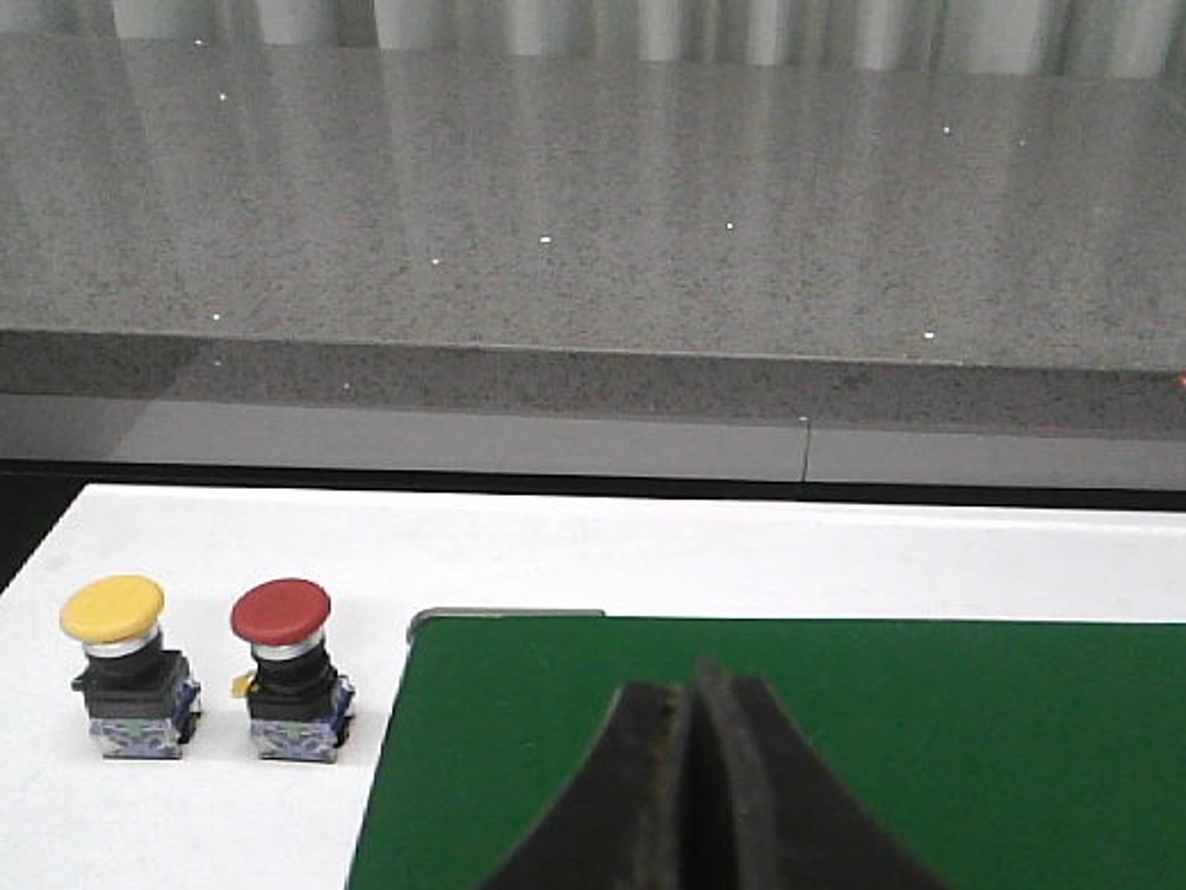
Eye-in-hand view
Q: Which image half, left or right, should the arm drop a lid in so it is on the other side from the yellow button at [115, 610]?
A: right
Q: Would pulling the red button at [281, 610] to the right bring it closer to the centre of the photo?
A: yes
